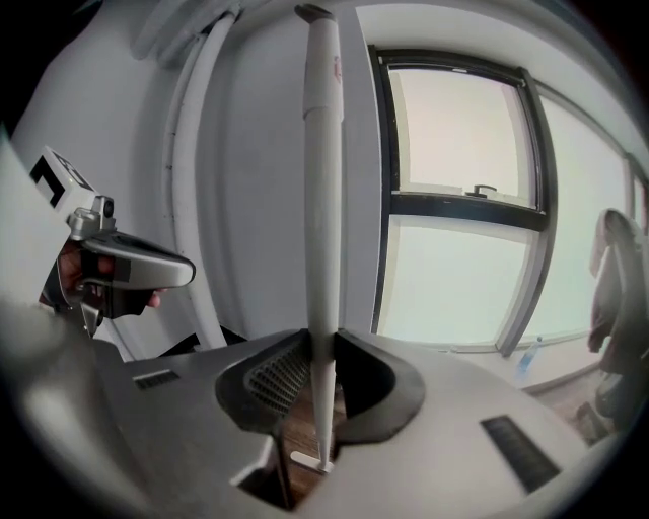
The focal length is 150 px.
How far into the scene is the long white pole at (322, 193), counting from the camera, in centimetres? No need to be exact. 8
